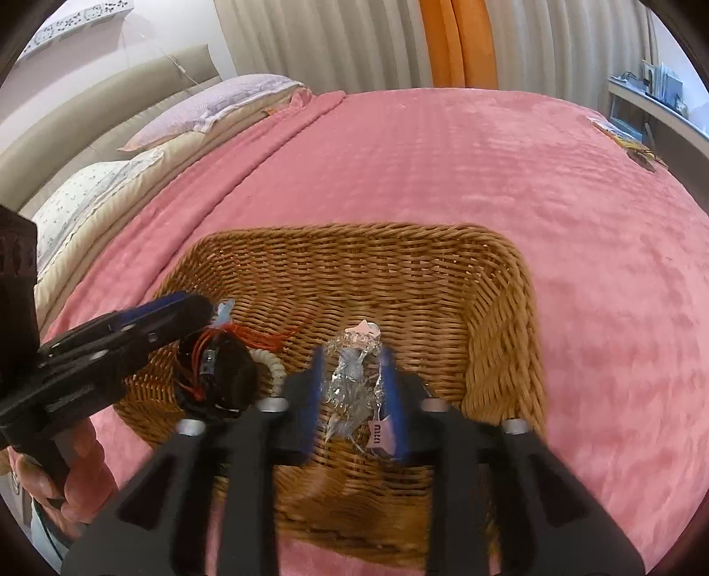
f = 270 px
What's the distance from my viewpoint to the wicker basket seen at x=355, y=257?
20cm
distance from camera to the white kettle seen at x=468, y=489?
No white kettle in view, so I can't say.
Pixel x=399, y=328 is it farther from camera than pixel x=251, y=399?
yes
